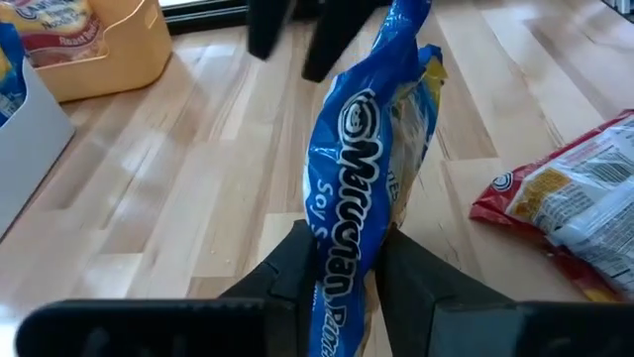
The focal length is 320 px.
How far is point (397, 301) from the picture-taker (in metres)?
0.08

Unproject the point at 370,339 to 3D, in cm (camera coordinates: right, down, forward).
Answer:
(2.8, 8.6, 17.3)

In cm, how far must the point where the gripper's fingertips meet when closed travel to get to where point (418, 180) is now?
14.6

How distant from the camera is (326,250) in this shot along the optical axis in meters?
0.09

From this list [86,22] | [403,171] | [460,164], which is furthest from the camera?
[86,22]

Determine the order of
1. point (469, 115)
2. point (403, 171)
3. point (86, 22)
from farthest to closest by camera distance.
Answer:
1. point (86, 22)
2. point (469, 115)
3. point (403, 171)

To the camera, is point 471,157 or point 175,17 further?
point 175,17

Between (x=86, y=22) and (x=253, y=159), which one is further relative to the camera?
(x=86, y=22)

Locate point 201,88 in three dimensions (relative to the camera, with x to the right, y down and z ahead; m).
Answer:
(-0.138, -0.108, 0.375)

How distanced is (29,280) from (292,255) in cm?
26.3

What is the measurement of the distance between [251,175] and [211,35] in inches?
12.22

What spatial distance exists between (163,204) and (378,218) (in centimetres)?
22.7

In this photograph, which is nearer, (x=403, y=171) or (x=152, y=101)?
(x=403, y=171)

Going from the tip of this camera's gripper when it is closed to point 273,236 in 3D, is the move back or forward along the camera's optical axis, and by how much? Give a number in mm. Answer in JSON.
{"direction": "forward", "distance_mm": 117}

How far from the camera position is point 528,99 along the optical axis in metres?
0.28

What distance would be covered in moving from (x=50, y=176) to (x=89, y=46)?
0.20 m

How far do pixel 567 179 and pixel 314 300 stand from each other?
17.3 centimetres

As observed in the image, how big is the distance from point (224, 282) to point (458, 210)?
16.3 centimetres

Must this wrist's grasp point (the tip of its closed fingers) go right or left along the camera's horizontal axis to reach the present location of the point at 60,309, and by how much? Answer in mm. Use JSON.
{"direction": "left", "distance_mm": 38}

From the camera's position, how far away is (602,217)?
166mm

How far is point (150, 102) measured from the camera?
372 mm

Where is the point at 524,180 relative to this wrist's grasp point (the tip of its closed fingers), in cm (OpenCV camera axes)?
(11.5, -1.9, 8.4)

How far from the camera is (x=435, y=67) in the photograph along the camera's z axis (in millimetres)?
102

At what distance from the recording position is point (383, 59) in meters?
0.08

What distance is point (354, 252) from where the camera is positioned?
9.1cm

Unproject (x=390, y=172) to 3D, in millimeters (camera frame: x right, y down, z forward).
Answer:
(19, -2, 85)

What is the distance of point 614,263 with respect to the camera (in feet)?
0.52
